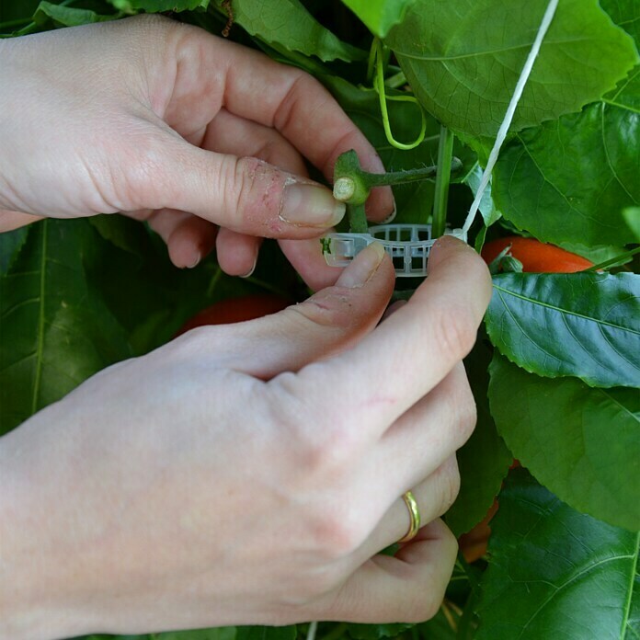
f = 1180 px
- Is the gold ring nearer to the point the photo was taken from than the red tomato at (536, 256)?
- yes
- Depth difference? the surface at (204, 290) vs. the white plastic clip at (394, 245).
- roughly 5.4 inches
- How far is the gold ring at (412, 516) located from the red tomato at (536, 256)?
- roughly 4.4 inches
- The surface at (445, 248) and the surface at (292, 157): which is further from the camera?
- the surface at (292, 157)
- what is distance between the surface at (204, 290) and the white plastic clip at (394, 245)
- roughly 6.1 inches
